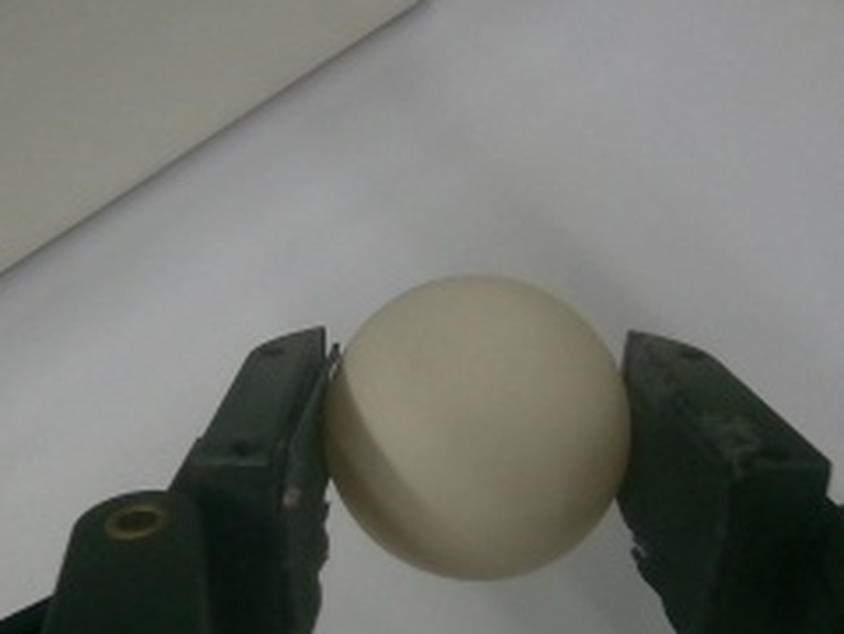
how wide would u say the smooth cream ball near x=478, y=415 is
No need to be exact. The smooth cream ball near x=478, y=415: about 37mm.
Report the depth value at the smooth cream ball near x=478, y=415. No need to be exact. It's 90mm away.
